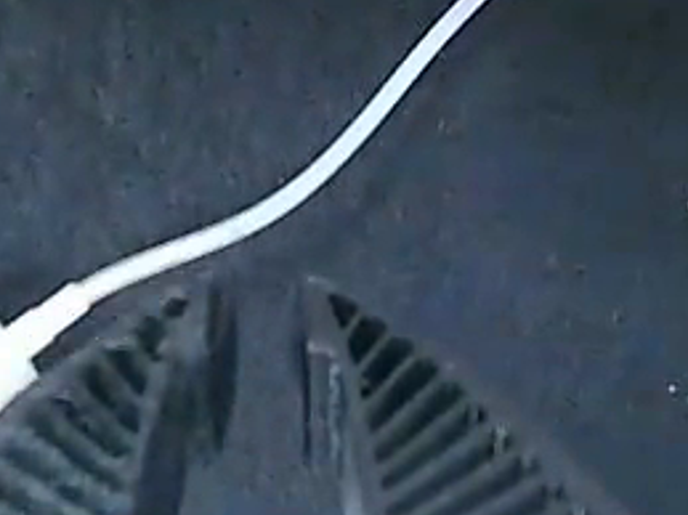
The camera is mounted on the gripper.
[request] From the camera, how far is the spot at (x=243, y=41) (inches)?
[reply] around 7.6 in
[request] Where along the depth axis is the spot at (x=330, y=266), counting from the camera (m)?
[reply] around 0.202 m
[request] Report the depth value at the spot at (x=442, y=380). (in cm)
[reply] around 11.7 cm
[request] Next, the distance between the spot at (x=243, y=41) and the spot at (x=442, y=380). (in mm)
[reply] around 94 mm
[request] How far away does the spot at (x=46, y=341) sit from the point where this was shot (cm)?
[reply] around 19.8 cm
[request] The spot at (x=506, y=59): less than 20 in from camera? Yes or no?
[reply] yes
